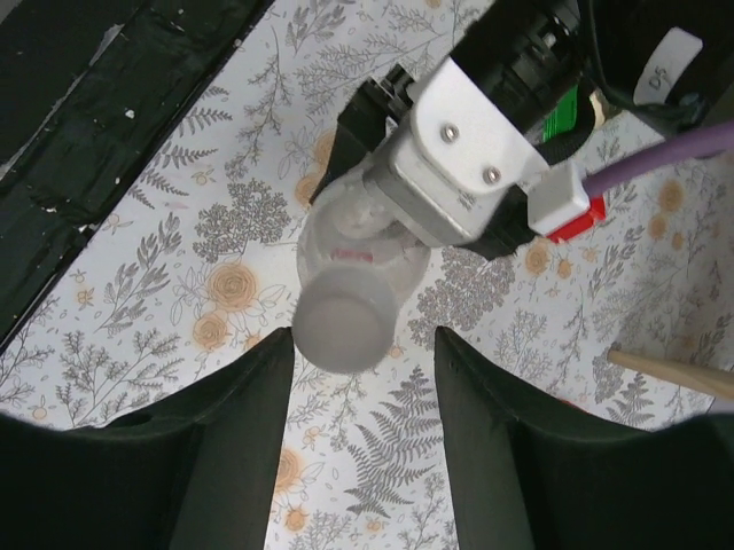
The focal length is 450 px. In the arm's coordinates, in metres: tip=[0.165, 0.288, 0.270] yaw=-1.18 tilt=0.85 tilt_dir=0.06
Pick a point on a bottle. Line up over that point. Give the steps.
Bottle: at (362, 264)
Going straight down, the gripper lands at: (363, 337)
Gap right in the picture: about -0.003 m
Gap up in the picture: about 0.024 m
Picture right, in the arm's axes = (cos(yaw), sin(yaw)) = (cos(-1.18), sin(-1.18)) = (0.381, -0.925)
Picture up, in the arm's axes = (-sin(yaw), cos(yaw)) = (0.925, 0.381)
Move = gap right * picture right + gap up * picture up = -0.003 * (0.381, -0.925) + 0.024 * (0.925, 0.381) = (0.021, 0.012) m
Target = tip + move = (0.165, 0.288) + (0.021, 0.012) = (0.186, 0.300) m
Distance to move = sqrt(0.021^2 + 0.012^2) = 0.024 m
Already lined up (within 0.02 m)? 0.024 >= 0.02, so no
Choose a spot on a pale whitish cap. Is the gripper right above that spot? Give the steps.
Pale whitish cap: at (345, 317)
Going straight down, the gripper lands at: (363, 337)
Gap right in the picture: about -0.010 m
Gap up in the picture: about 0.008 m
Picture right, in the arm's axes = (cos(yaw), sin(yaw)) = (cos(-1.18), sin(-1.18)) = (0.381, -0.925)
Picture up, in the arm's axes = (-sin(yaw), cos(yaw)) = (0.925, 0.381)
Move = gap right * picture right + gap up * picture up = -0.010 * (0.381, -0.925) + 0.008 * (0.925, 0.381) = (0.004, 0.012) m
Target = tip + move = (0.165, 0.288) + (0.004, 0.012) = (0.169, 0.300) m
Distance to move = sqrt(0.004^2 + 0.012^2) = 0.013 m
Lined up (within 0.02 m)? 0.013 < 0.02, so yes
